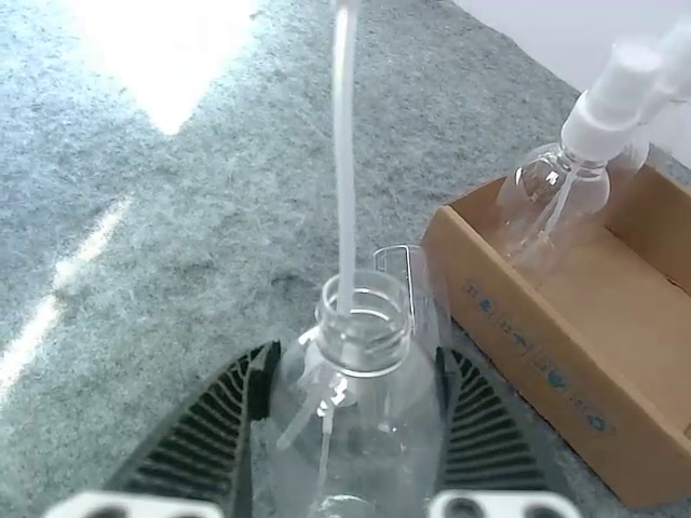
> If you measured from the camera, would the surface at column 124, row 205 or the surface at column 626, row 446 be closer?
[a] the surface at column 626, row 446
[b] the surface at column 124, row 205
a
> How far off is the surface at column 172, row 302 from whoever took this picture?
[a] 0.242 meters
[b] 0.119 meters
a
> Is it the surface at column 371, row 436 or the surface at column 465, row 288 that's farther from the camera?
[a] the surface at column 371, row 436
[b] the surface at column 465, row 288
b
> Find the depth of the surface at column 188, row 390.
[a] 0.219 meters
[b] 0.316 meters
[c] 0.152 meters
a
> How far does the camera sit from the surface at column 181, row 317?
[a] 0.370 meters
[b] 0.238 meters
b
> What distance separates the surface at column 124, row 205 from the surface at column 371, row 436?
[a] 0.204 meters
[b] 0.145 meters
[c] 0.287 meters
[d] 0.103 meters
a
